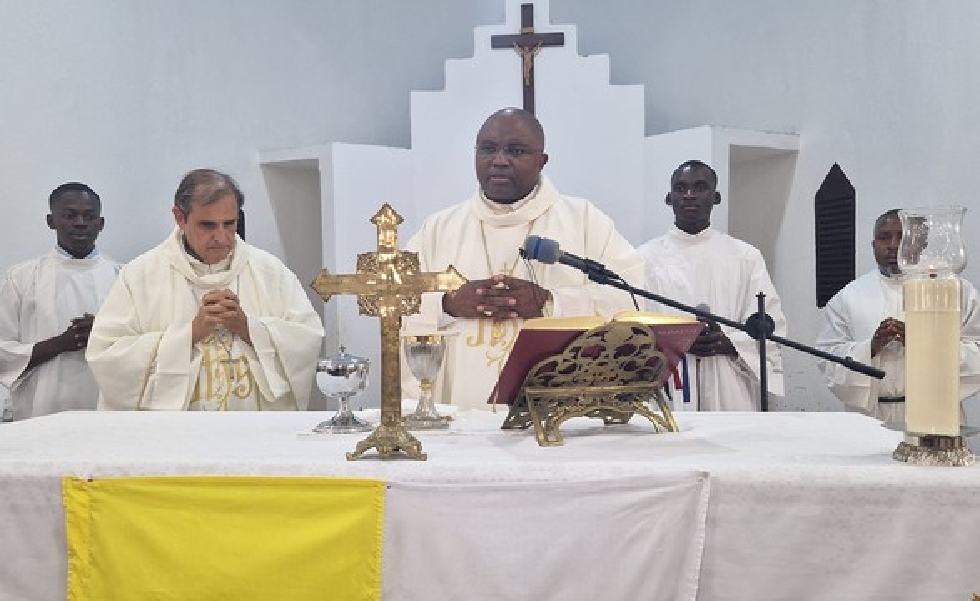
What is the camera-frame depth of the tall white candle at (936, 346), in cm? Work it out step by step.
Edges: (932, 278), (932, 435)
Actual size across the line of sight ≈ 36.1 cm
Apparent size = 435 - 278 = 157 px
Focal length ≈ 910 px
Depth = focal length · actual size / apparent size = 910 · 36.1 / 157 = 209.2 cm
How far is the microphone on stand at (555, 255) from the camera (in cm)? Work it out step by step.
Edges: (521, 249), (620, 278)
Actual size across the line of sight ≈ 28.6 cm
Apparent size = √((620 - 521)² + (278 - 249)²) = 103 px
Depth = focal length · actual size / apparent size = 910 · 28.6 / 103 = 252.7 cm
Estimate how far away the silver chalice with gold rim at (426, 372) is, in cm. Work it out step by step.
Edges: (422, 334), (427, 430)
Actual size across the line of sight ≈ 29.5 cm
Apparent size = √((427 - 422)² + (430 - 334)²) = 96 px
Depth = focal length · actual size / apparent size = 910 · 29.5 / 96 = 279.6 cm
